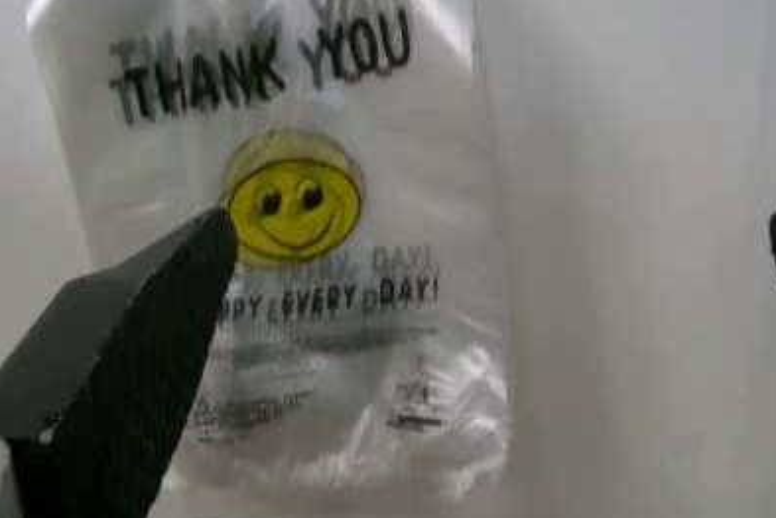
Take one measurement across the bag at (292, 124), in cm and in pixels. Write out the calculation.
Real span ≈ 32.1 cm
Edges: (66, 156), (482, 99)
Apparent span = √((482 − 66)² + (156 − 99)²) = 420 px
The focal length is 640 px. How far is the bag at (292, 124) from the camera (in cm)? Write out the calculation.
Depth = focal length × real span / apparent span = 640 × 32.1 / 420 = 48.9 cm
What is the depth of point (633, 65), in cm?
49.1
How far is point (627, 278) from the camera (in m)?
0.532
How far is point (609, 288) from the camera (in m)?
0.535
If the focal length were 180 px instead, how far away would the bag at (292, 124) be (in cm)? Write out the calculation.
Depth = focal length × real span / apparent span = 180 × 32.1 / 420 = 13.8 cm
